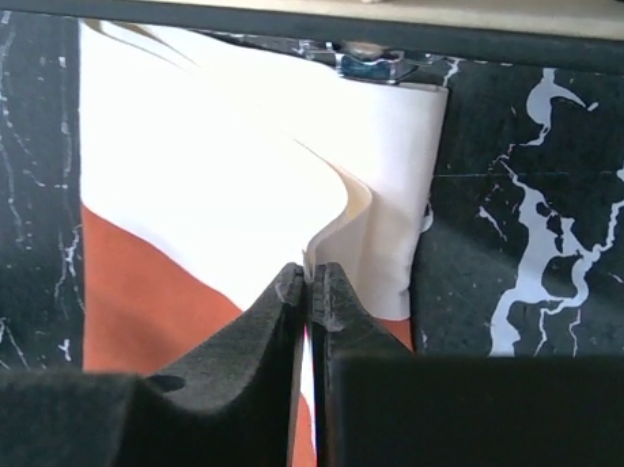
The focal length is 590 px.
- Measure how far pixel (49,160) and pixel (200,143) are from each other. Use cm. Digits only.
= 10
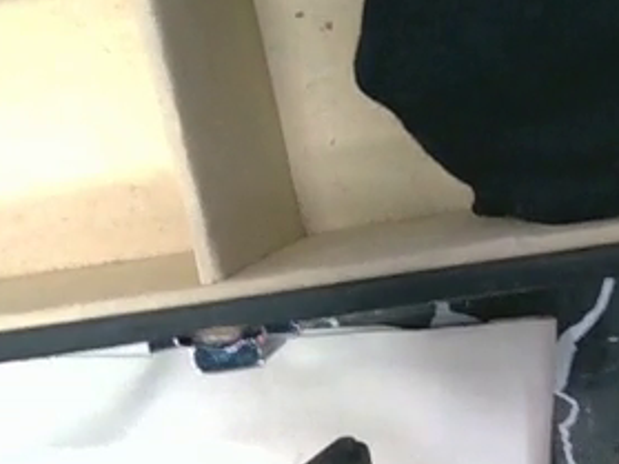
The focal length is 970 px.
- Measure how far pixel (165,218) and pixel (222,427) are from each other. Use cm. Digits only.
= 5
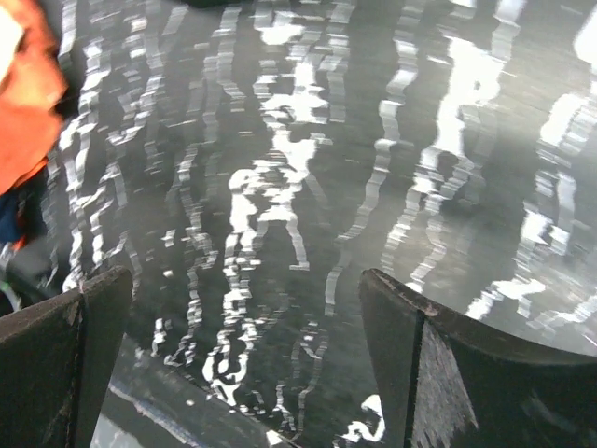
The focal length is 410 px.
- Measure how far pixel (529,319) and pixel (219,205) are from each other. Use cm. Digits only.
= 23
